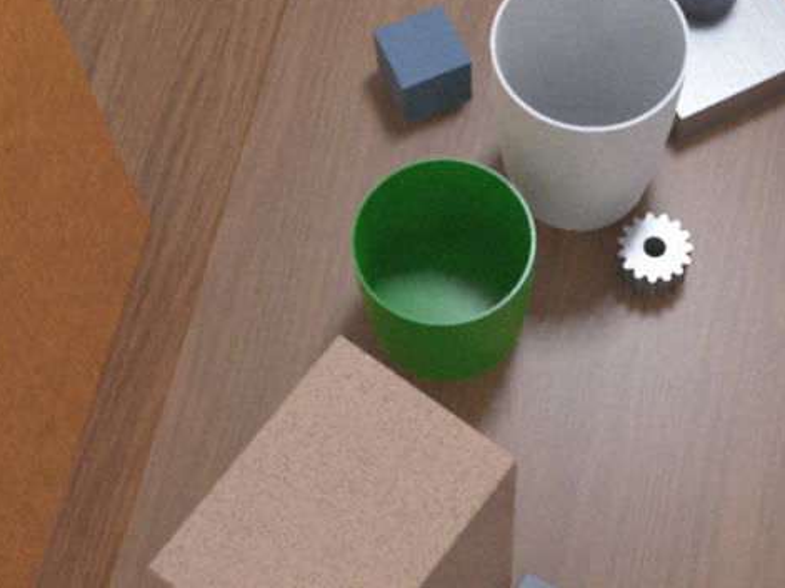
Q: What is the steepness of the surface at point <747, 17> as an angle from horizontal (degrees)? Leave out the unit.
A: 0
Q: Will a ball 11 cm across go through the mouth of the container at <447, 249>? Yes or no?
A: no
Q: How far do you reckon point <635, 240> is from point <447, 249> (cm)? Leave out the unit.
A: 9
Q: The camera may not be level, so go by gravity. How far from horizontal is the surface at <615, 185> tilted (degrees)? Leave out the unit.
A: 86
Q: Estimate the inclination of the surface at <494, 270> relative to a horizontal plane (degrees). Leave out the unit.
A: 0
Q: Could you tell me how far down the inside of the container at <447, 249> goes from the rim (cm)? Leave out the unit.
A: 7
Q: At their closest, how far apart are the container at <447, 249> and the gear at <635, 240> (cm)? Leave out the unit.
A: 4
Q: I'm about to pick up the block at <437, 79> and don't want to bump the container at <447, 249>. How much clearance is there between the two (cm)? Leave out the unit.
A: 6
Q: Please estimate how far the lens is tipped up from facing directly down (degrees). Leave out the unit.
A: 23
